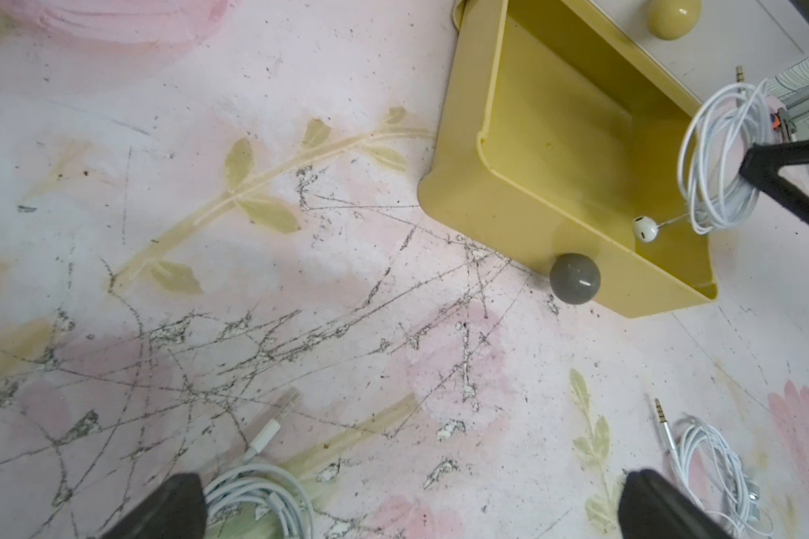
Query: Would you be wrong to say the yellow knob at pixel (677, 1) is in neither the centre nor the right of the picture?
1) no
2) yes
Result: 2)
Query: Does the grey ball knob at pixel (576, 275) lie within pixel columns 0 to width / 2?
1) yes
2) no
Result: 2)
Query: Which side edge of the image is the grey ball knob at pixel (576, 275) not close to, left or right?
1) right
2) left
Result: 2)
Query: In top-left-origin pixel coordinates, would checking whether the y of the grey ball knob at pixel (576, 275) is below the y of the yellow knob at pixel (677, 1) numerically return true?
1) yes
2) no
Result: 2)
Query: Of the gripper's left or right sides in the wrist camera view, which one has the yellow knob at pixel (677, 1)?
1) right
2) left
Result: 1)
